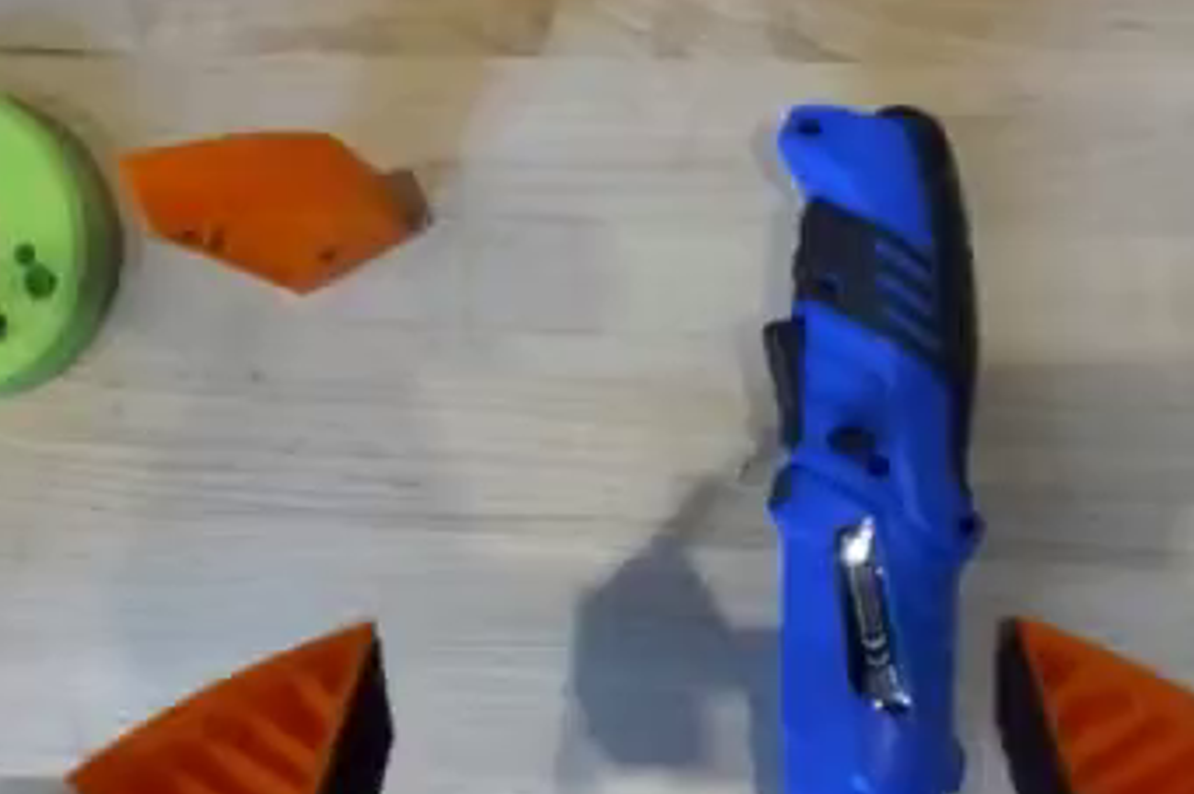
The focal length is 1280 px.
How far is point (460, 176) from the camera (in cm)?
37.0
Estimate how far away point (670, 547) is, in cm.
37.1
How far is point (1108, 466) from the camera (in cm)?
35.8
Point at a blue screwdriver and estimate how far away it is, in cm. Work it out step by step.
Pixel: (866, 505)
Edge pixels: (776, 529), (979, 523)
Apparent span = √((979 − 776)² + (529 − 523)²) = 203 px
Physical span ≈ 5.3 cm
Distance from the camera = focal length × physical span ÷ apparent span = 1280 × 5.3 ÷ 203 = 33.4 cm
